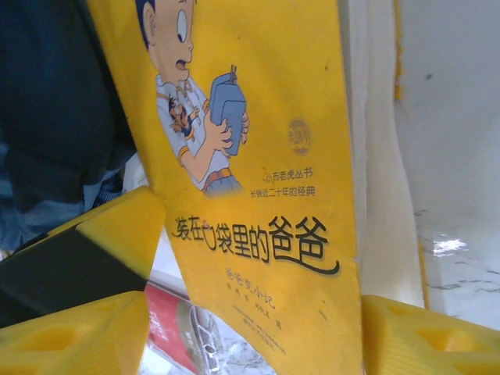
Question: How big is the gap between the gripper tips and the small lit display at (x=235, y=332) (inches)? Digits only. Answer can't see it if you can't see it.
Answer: can't see it

Question: Find the cover and give the pixel. Answer can't see it if you can't see it.
Answer: (x=258, y=156)

